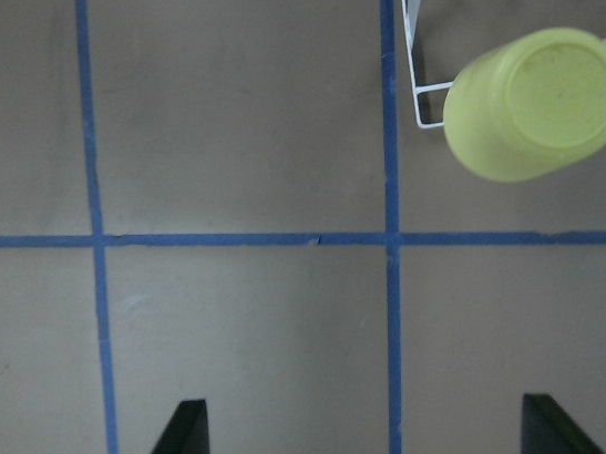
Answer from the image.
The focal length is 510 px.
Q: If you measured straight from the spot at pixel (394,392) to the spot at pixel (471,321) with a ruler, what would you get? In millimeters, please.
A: 81
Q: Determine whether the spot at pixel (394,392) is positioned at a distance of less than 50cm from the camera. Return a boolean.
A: True
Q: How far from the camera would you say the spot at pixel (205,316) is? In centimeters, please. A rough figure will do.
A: 42
